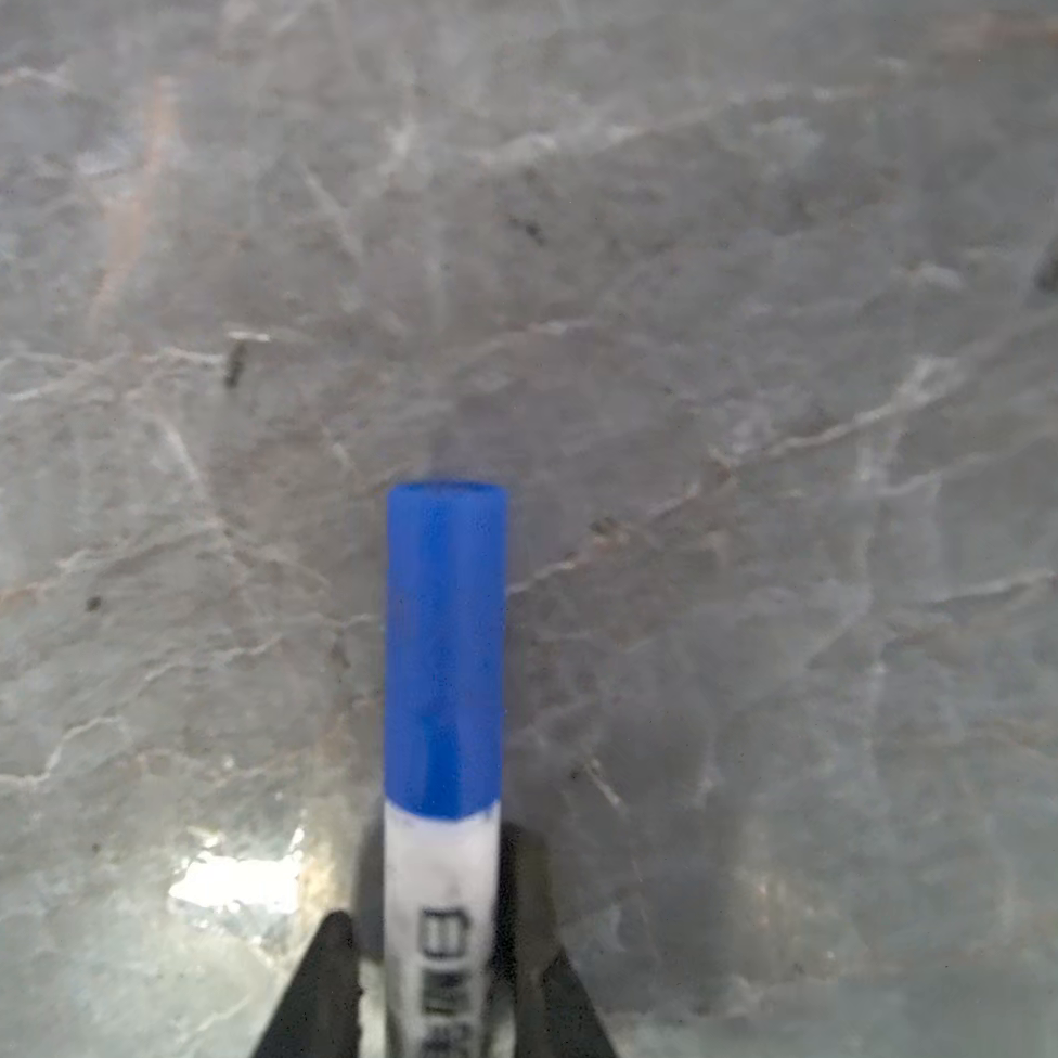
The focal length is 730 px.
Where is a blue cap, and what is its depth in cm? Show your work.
Location: (433, 607)
Edge pixels: (385, 648), (502, 651)
Span in pixels = √((502 - 385)² + (651 - 648)²) = 117 px
Real span ≈ 1.3 cm
Depth = focal length · real span / span in pixels = 730 · 1.3 / 117 = 8.1 cm
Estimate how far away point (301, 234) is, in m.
0.086
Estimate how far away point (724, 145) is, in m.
0.078
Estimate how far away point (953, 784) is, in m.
0.085
